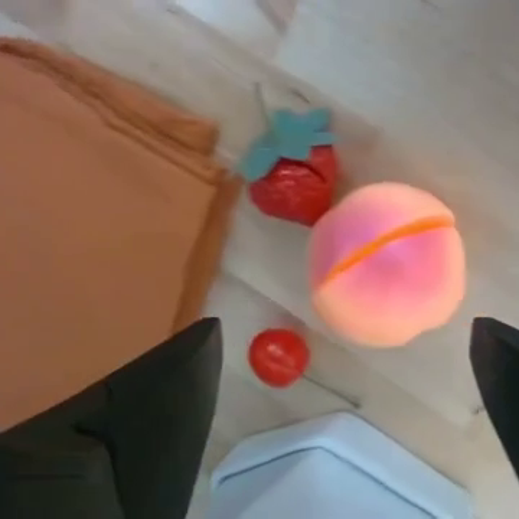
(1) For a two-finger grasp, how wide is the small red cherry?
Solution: 0.025 m
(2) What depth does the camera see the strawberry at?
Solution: 0.152 m
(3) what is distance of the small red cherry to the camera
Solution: 0.194 m
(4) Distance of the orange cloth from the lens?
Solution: 0.212 m
